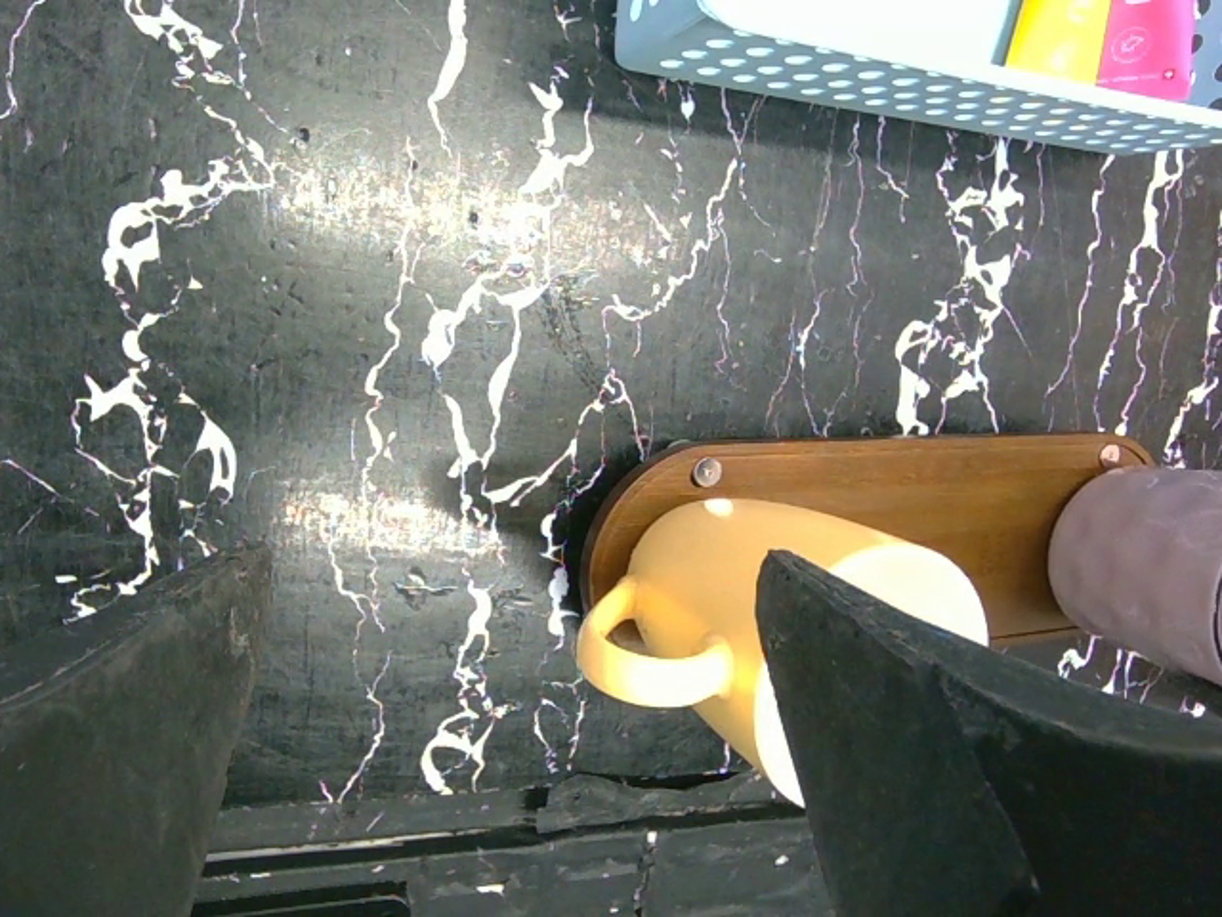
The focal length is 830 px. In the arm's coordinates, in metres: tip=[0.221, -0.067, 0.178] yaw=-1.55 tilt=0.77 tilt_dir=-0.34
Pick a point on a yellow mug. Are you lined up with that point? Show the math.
Yellow mug: pixel (688, 591)
Spot straight below the gripper: (369, 442)
Error right in the image: about 0.083 m
Error up in the image: about -0.038 m
Image right, in the arm's axes = (cos(yaw), sin(yaw)) = (cos(-1.55), sin(-1.55)) = (0.021, -1.000)
Image up, in the arm's axes = (-sin(yaw), cos(yaw)) = (1.000, 0.021)
Move = error right * image right + error up * image up = 0.083 * (0.021, -1.000) + (-0.038) * (1.000, 0.021) = (-0.036, -0.084) m
New position = tip + move = (0.221, -0.067) + (-0.036, -0.084) = (0.185, -0.151) m
Distance to move = sqrt((-0.036)^2 + (-0.084)^2) = 0.091 m
Lined up (within 0.02 m)? 0.091 >= 0.02, so no
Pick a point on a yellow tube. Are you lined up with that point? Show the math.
Yellow tube: pixel (1053, 42)
Spot straight below the gripper: (369, 442)
Error right in the image: about 0.282 m
Error up in the image: about 0.161 m
Image right, in the arm's axes = (cos(yaw), sin(yaw)) = (cos(-1.55), sin(-1.55)) = (0.021, -1.000)
Image up, in the arm's axes = (-sin(yaw), cos(yaw)) = (1.000, 0.021)
Move = error right * image right + error up * image up = 0.282 * (0.021, -1.000) + 0.161 * (1.000, 0.021) = (0.167, -0.279) m
New position = tip + move = (0.221, -0.067) + (0.167, -0.279) = (0.388, -0.346) m
Distance to move = sqrt(0.167^2 + (-0.279)^2) = 0.325 m
Lined up (within 0.02 m)? 0.325 >= 0.02, so no
